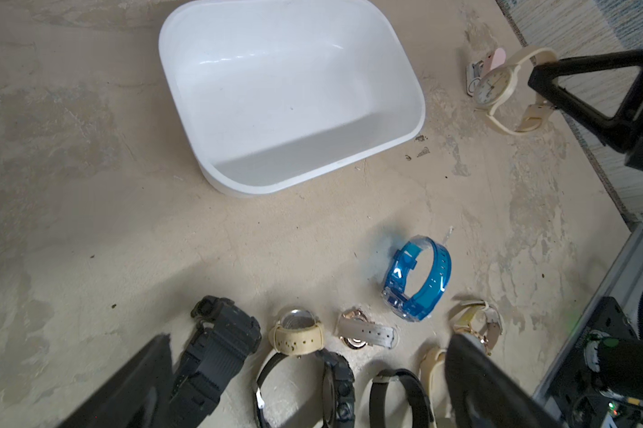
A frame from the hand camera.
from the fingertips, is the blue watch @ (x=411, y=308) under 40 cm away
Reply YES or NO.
YES
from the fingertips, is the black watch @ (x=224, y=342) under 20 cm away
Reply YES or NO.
YES
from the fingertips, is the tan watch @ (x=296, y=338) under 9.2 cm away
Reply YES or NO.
NO
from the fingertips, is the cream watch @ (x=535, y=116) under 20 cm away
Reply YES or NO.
NO
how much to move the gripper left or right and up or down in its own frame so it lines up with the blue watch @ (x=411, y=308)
right 9.0 cm / down 13.3 cm
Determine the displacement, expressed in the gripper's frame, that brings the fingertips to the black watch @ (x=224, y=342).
left 5.3 cm / down 8.3 cm / forward 6.1 cm
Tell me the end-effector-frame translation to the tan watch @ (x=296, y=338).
left 1.0 cm / down 10.9 cm / forward 8.3 cm
